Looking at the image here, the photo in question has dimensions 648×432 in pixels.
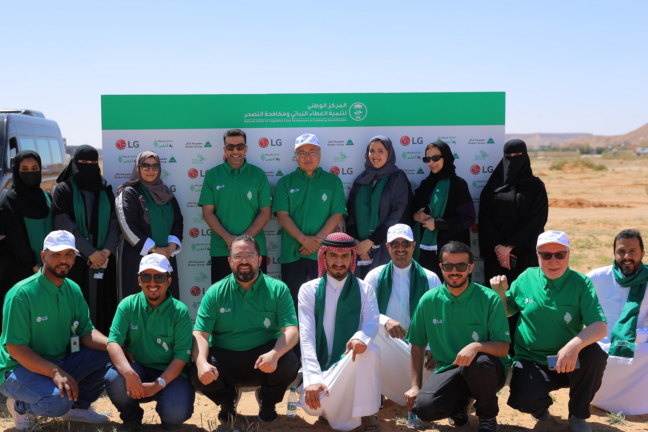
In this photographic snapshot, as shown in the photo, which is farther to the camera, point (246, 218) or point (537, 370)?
point (246, 218)

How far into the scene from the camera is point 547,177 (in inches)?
1508

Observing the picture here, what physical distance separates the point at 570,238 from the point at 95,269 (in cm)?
1321

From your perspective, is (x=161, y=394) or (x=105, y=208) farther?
(x=105, y=208)

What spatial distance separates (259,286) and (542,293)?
2.06 meters

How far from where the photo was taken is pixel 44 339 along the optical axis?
455 centimetres

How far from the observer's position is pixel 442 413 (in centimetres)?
447

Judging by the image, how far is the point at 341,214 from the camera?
6.32 metres

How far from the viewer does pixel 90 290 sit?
6.05m

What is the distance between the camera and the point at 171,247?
20.3 ft

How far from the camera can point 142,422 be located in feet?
15.9

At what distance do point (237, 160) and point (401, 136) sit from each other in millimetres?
1957

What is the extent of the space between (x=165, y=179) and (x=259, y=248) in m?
2.25

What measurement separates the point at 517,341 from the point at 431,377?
750mm

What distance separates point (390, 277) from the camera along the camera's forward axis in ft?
17.2

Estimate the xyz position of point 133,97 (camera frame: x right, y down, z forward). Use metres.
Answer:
(-2.08, -1.29, 7.00)

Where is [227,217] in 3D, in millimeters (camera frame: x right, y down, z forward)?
(-962, 15, 6378)

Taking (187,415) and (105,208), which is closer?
(187,415)

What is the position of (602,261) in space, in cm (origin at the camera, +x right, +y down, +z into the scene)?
(526, 87, 1242)

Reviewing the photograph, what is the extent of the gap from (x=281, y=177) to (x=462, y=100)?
7.34 ft

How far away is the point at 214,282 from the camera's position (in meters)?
6.71
